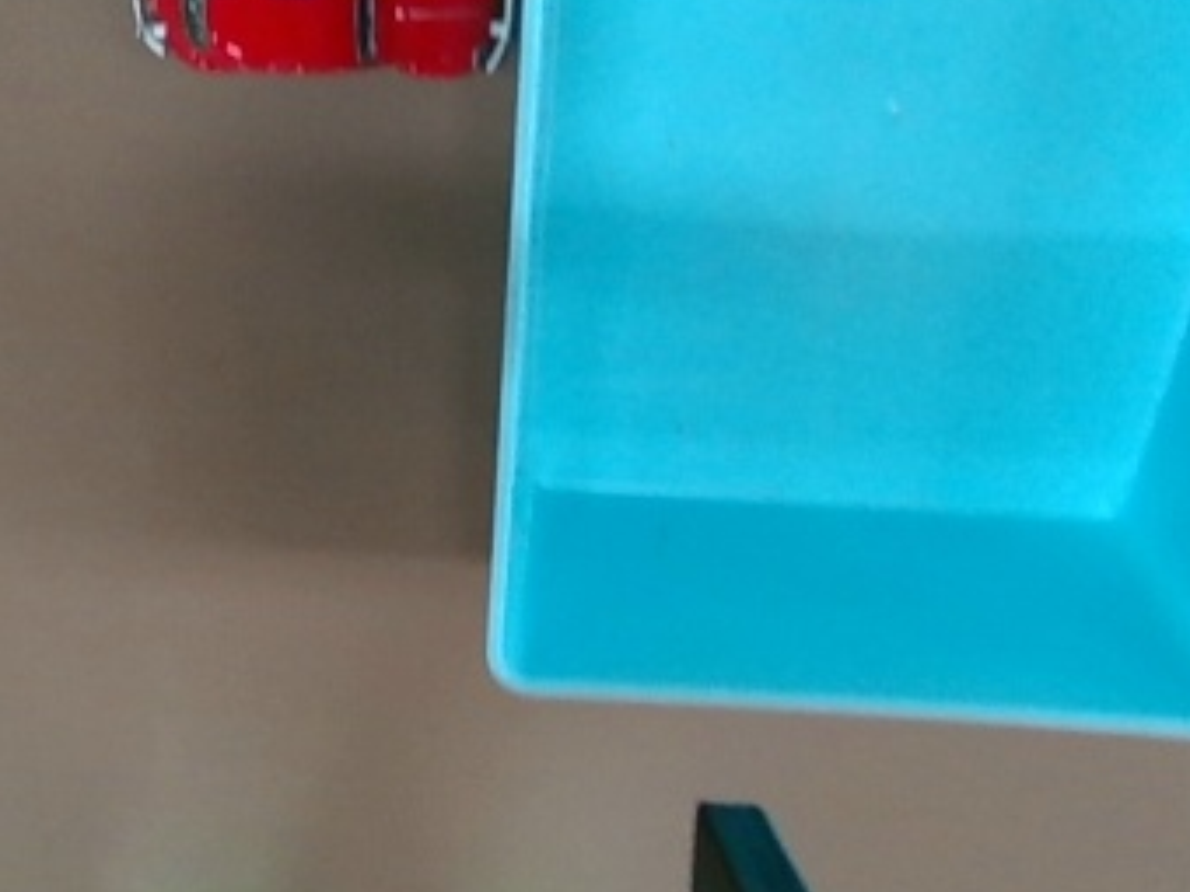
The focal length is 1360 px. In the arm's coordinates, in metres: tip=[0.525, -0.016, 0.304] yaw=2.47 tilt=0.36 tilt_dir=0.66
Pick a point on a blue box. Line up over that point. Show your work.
Blue box: at (862, 620)
Going straight down, the gripper lands at: (436, 103)
Error right in the picture ≈ 0.144 m
Error up in the picture ≈ -0.154 m
Picture right, in the arm's axes = (cos(yaw), sin(yaw)) = (cos(2.47), sin(2.47)) = (-0.783, 0.622)
Picture up, in the arm's axes = (-sin(yaw), cos(yaw)) = (-0.622, -0.783)
Move = error right × picture right + error up × picture up = 0.144 × (-0.783, 0.622) + (-0.154) × (-0.622, -0.783) = (-0.017, 0.210) m
Goal = tip + move = (0.525, -0.016) + (-0.017, 0.210) = (0.508, 0.194) m
Length of the move = √((-0.017)² + 0.210²) = 0.211 m
Lined up already (within 0.02 m)? 0.211 ≥ 0.02, so no
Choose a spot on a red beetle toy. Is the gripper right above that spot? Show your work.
Red beetle toy: at (323, 1)
Going straight down, the gripper lands at: (436, 103)
Error right in the picture ≈ -0.031 m
Error up in the picture ≈ 0.041 m
Picture right, in the arm's axes = (cos(yaw), sin(yaw)) = (cos(2.47), sin(2.47)) = (-0.783, 0.622)
Picture up, in the arm's axes = (-sin(yaw), cos(yaw)) = (-0.622, -0.783)
Move = error right × picture right + error up × picture up = -0.031 × (-0.783, 0.622) + 0.041 × (-0.622, -0.783) = (-0.001, -0.051) m
Goal = tip + move = (0.525, -0.016) + (-0.001, -0.051) = (0.524, -0.067) m
Length of the move = √((-0.001)² + (-0.051)²) = 0.051 m
Lined up (within 0.02 m)? 0.051 ≥ 0.02, so no
